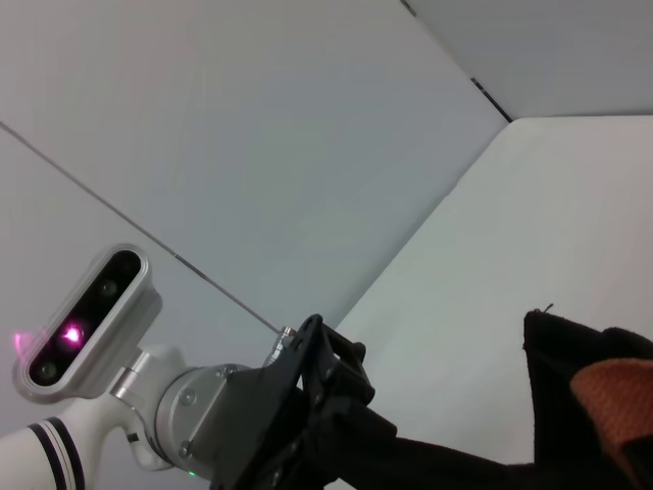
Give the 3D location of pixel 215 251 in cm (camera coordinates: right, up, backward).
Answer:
(-14.1, -0.6, -73.9)

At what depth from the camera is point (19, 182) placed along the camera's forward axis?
661 millimetres

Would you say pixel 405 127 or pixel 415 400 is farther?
pixel 405 127

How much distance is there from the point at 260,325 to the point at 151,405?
1.447ft

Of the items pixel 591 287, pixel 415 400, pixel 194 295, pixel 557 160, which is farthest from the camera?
pixel 194 295

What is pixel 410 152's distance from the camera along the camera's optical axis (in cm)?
79.0

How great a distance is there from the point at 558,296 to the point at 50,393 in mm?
388

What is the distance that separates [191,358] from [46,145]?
0.292 meters

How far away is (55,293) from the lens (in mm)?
693

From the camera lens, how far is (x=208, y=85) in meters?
0.700

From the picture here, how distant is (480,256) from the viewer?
64.4cm

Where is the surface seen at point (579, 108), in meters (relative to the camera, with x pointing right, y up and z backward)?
(0.267, 0.150, -0.678)

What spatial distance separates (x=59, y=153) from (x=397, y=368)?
0.423 m

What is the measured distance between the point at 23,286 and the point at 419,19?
55.2cm

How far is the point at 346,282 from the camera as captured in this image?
79.8 centimetres

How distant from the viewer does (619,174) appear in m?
0.561

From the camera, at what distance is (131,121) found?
68.4 centimetres

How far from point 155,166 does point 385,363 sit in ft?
1.103

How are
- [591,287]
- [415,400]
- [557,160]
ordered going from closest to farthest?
[591,287]
[415,400]
[557,160]

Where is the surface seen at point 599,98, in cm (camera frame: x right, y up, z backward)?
(27.1, 15.1, -63.7)

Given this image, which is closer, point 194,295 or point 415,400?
point 415,400

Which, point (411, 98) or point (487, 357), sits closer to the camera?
point (487, 357)

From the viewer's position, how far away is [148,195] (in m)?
0.704
